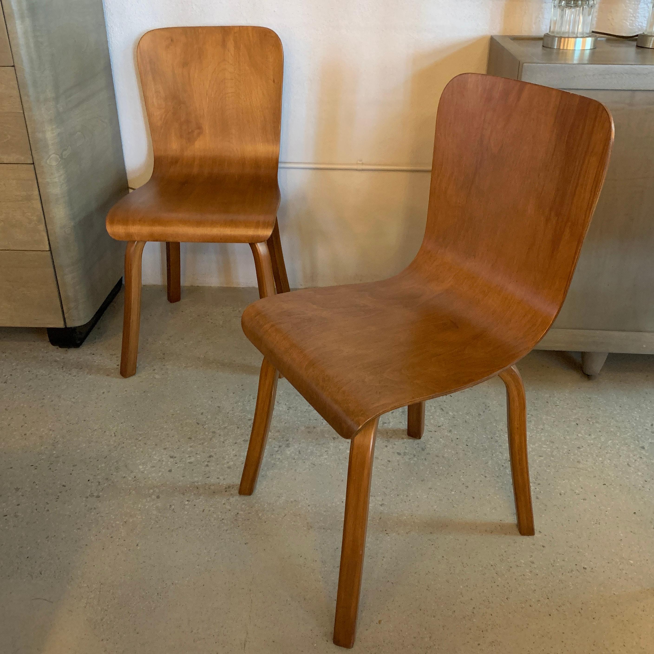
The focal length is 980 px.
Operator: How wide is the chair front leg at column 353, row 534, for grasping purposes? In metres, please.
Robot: 0.035 m.
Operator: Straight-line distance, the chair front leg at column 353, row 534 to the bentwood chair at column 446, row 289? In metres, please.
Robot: 0.485 m.
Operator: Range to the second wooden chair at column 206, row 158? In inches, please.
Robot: 90.7 in.
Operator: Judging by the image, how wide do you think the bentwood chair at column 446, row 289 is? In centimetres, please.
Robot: 45.4 cm.
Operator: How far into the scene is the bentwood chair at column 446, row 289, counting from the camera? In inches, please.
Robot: 69.7 in.
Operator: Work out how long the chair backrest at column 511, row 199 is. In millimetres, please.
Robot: 433 mm.
